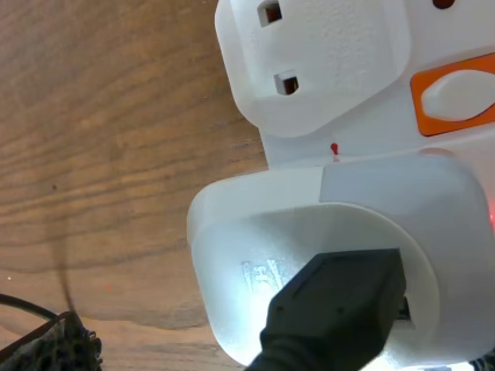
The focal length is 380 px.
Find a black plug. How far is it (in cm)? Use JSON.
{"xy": [337, 303], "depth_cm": 5.1}
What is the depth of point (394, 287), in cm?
6.0
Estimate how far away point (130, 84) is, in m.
0.157
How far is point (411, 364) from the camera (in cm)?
7.5
